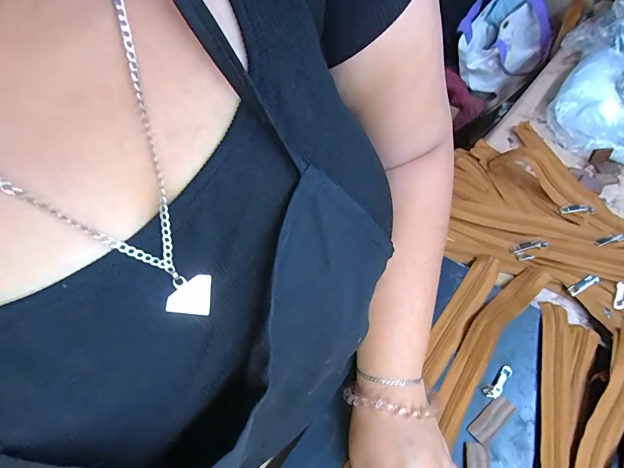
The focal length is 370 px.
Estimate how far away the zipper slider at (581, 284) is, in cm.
42.5
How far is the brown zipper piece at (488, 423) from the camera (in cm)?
35.0
